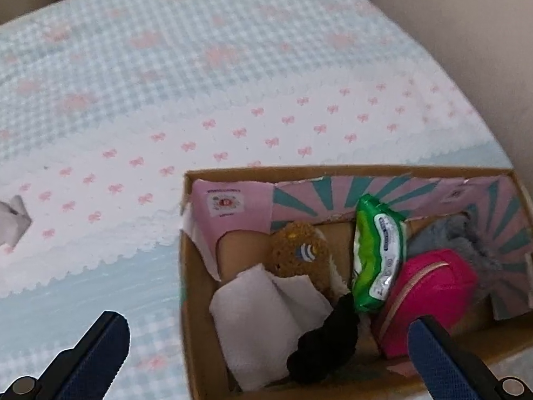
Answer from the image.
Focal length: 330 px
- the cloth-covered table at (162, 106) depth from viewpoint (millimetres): 419
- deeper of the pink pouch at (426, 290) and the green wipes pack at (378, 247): green wipes pack
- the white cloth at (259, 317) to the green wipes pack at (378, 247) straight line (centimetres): 12.3
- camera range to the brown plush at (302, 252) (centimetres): 30.2
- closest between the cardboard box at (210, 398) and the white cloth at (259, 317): cardboard box
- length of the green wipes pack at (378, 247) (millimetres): 95
